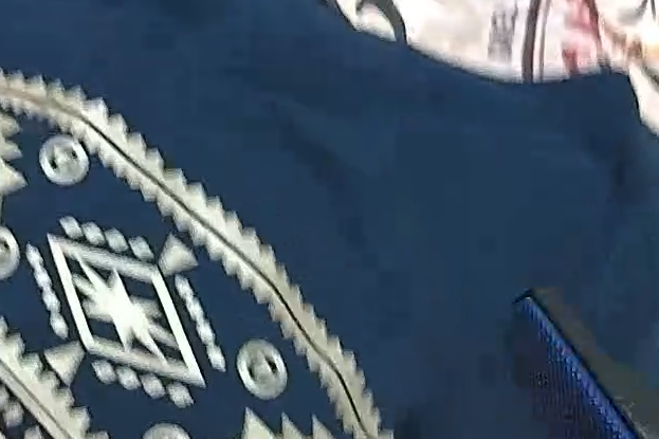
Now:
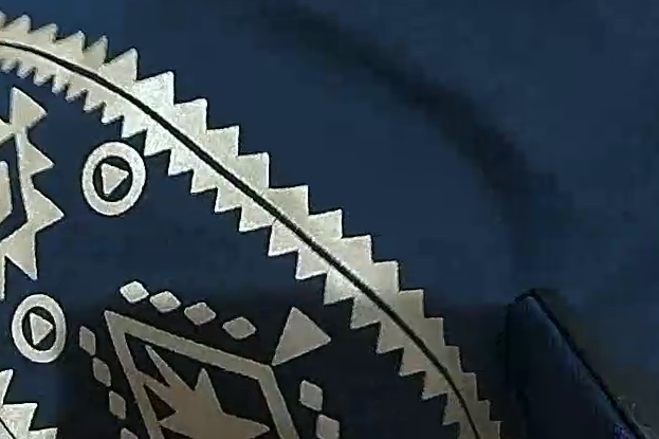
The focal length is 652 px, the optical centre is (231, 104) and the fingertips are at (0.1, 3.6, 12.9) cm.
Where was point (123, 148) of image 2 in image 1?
[73, 144]
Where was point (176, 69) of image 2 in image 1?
[105, 97]
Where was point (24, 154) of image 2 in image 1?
out of view
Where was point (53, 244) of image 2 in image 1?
[15, 203]
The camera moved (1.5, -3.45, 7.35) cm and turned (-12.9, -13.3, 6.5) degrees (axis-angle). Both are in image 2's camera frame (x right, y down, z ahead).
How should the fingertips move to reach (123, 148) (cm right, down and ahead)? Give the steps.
In image 1: (73, 144)
Lens distortion: small
With the camera's turn undone = (73, 144) rotated by (12.9, 13.3, -6.5) degrees = (224, 6)
Disparity in y = 6 − 148 = -142 px
Pixels from centre = 6 − 104 = -98 px
Depth = (focal length × move down − pixels from centre × move ahead) ÷ disparity = (652 × (-3.45) − (-98) × 7.35) ÷ (-142) = (-2249.4 − (-720.3)) ÷ (-142) = -1529.1 ÷ (-142) = 10.8 cm
Right of the camera = (x − centre x) × depth ÷ focal length = (123 − 231) × 10.8 ÷ 652 = -1.8 cm
Down from the camera = (y − centre y) × depth ÷ focal length = (148 − 104) × 10.8 ÷ 652 = 0.7 cm
From the fingertips = (right, down, depth) − fingertips = (-1.8, 0.7, 10.8) − (0.1, 3.6, 12.9) = (-1.9, -2.9, -2.1) cm
Would the fingertips close on that exact spot? no
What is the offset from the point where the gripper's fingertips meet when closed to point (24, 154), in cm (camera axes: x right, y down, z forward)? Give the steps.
In image 1: out of view, so can't triangulate
Estimated depth ≈ 12.1 cm
Right of the camera ≈ -4.0 cm
Down from the camera ≈ 1.0 cm
From the fingertips = (right, down, depth) − fingertips = (-4.0, 1.0, 12.1) − (0.1, 3.6, 12.9) = (-4.1, -2.6, -0.8) cm
Would the fingertips close on that exact spot? no
